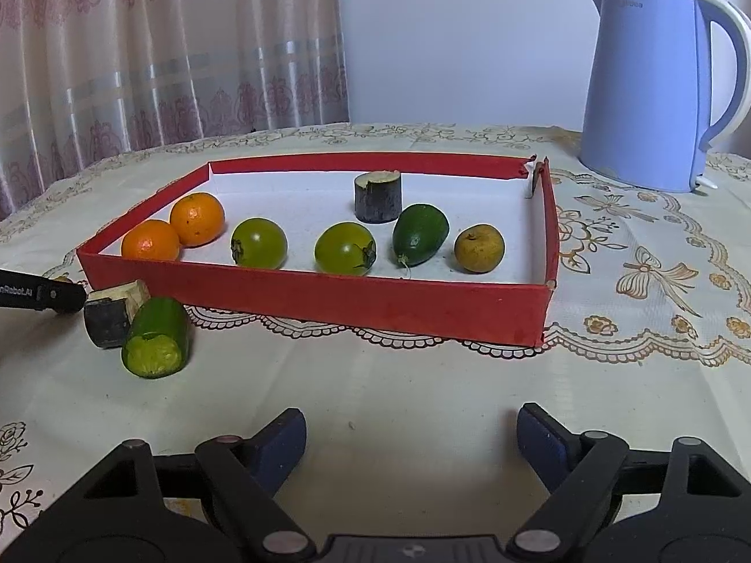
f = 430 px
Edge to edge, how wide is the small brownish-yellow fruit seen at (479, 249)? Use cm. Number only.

2.9

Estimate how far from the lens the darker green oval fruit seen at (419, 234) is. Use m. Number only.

0.247

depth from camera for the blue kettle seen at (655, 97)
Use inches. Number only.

13.6

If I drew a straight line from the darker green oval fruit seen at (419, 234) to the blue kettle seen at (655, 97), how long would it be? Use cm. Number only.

31.1

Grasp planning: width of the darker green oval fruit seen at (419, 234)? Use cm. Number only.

3.0

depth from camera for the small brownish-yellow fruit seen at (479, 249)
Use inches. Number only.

9.2

